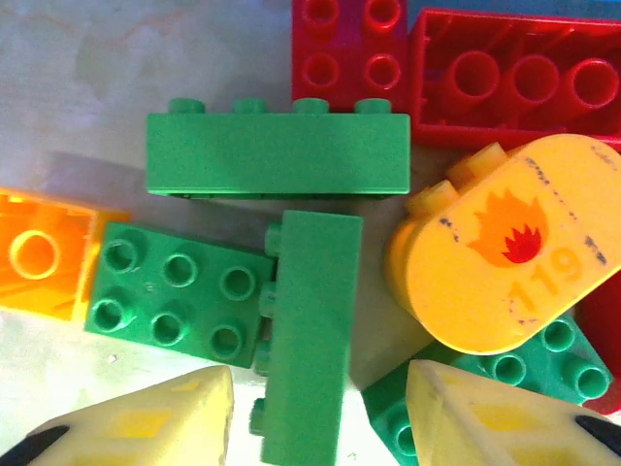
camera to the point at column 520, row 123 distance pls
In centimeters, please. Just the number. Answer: 10.2
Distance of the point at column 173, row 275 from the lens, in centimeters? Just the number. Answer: 10.1
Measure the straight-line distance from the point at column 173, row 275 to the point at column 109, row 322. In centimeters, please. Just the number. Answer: 2.3
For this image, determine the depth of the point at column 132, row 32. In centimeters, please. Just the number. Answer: 12.0
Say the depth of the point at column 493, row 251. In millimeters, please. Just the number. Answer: 91
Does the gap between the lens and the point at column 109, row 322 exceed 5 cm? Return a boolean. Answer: true
